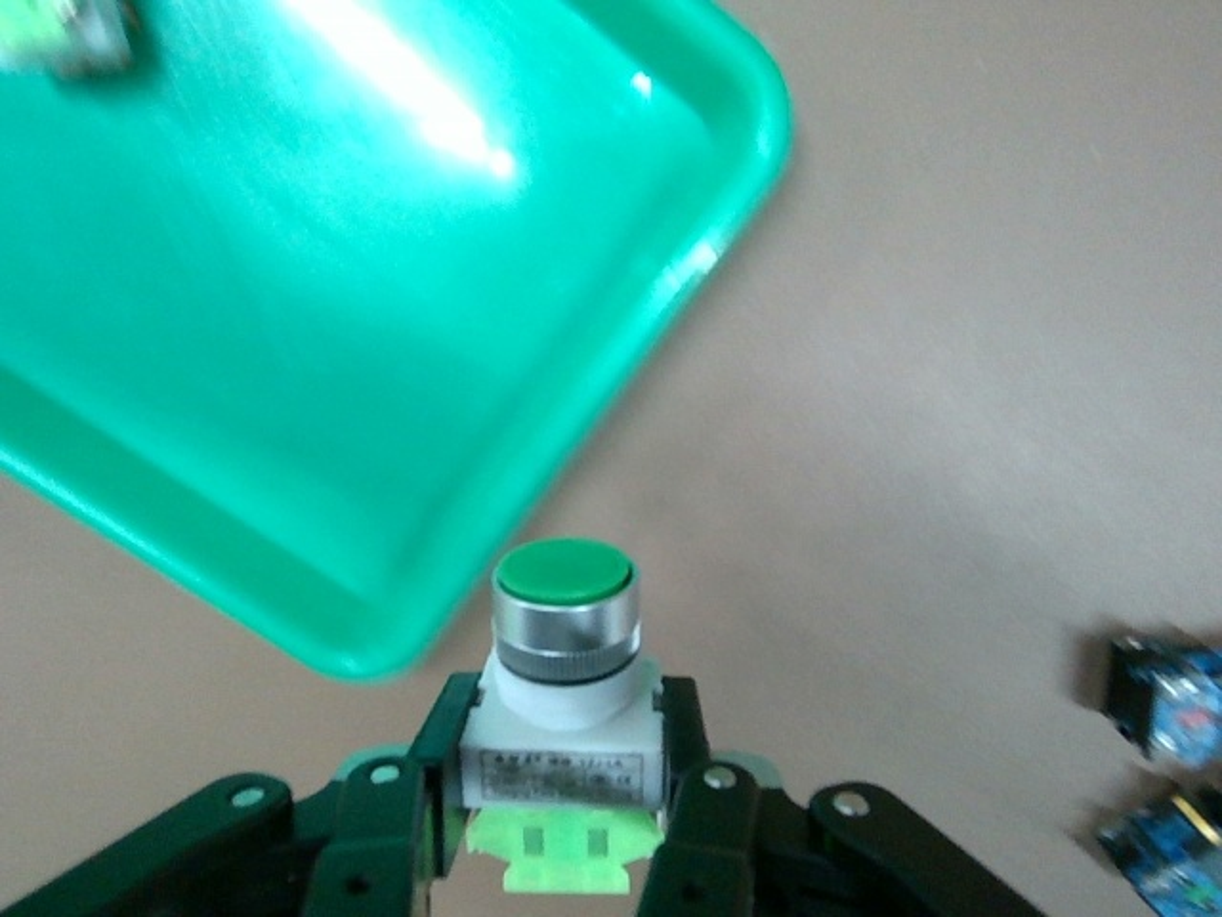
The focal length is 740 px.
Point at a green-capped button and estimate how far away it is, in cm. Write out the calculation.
Position in the image: (562, 572)
Edge pixels: (497, 572), (632, 572)
Apparent span = 632 − 497 = 135 px
True span ≈ 2.5 cm
Depth = focal length × true span ÷ apparent span = 740 × 2.5 ÷ 135 = 13.7 cm
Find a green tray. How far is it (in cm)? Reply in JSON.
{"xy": [340, 262], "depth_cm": 25.0}
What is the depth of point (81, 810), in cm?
31.2
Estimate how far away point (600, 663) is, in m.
0.133
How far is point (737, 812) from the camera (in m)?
0.108
